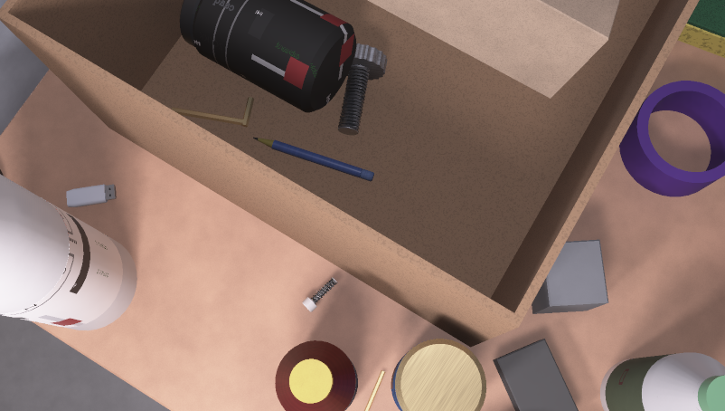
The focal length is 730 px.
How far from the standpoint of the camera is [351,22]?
726 millimetres

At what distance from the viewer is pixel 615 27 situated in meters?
0.721

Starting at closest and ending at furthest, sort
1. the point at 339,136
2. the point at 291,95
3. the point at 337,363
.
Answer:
the point at 337,363
the point at 291,95
the point at 339,136

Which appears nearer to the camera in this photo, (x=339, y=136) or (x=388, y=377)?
(x=388, y=377)

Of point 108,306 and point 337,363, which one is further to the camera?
point 108,306

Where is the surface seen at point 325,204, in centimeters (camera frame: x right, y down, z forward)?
(-2.3, -0.1, 45.7)

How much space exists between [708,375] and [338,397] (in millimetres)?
256

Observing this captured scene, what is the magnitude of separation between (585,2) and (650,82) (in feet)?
0.223

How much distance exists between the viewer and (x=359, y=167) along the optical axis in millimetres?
681

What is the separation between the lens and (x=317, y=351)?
54.2 cm

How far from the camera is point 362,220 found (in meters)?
0.677

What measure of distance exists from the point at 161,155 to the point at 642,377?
446 millimetres

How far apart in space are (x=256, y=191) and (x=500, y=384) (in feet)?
0.918

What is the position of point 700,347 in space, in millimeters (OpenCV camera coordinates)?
(298, 125, 648)

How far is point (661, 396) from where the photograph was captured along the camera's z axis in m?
0.516

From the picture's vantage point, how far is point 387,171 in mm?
688

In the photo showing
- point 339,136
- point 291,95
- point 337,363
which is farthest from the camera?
point 339,136

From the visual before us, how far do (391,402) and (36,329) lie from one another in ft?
2.845

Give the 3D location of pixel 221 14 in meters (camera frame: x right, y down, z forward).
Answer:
(-0.118, -0.160, 0.611)

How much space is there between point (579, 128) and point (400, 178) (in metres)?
0.179

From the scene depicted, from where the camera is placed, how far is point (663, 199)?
68.1cm

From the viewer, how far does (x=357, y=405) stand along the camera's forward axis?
64.0 centimetres
